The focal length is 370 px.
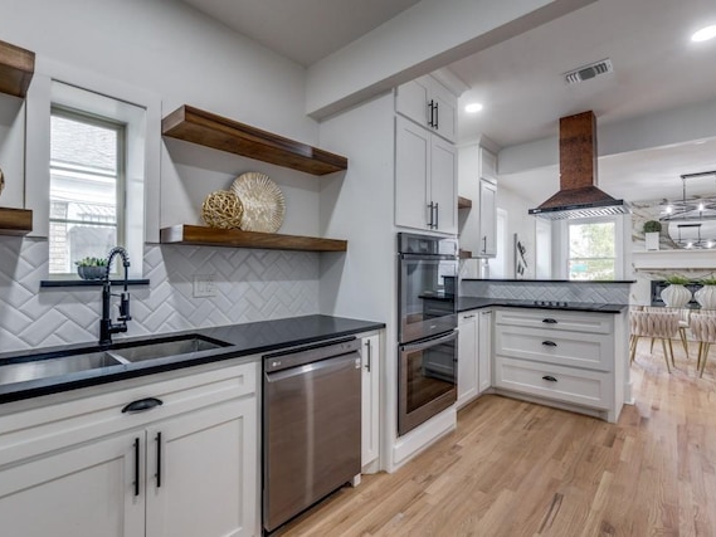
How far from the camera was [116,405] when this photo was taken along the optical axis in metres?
1.29

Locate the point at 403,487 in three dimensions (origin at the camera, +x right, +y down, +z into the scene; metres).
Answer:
(0.26, 1.26, 2.13)

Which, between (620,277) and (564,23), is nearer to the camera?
(564,23)

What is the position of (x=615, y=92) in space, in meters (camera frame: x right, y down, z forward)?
(2.20, -1.50, 3.09)

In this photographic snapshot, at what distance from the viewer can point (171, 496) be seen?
141 centimetres

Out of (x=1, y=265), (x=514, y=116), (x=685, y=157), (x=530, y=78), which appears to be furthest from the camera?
(x=685, y=157)

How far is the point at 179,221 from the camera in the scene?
2092 millimetres

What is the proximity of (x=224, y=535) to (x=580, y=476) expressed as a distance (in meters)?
2.01

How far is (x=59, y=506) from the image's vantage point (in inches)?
46.6

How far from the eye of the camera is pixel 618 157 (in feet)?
14.2

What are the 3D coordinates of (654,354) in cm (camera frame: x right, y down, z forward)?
(440, 127, 534)

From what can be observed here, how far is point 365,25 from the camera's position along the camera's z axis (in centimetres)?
227

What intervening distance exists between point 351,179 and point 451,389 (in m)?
1.69

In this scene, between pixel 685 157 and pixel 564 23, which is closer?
pixel 564 23

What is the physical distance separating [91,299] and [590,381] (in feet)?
11.5

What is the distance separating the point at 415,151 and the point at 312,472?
2.00m

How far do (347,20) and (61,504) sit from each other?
2.59m

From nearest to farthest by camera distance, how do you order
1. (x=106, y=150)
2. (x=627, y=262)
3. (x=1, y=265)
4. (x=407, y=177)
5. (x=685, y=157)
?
(x=1, y=265)
(x=106, y=150)
(x=407, y=177)
(x=685, y=157)
(x=627, y=262)

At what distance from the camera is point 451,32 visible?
1.92 metres

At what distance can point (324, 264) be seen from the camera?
2747mm

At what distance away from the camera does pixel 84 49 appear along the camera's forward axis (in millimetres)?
1795

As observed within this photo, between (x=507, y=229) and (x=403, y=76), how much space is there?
165 inches

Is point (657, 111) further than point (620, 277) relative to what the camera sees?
No
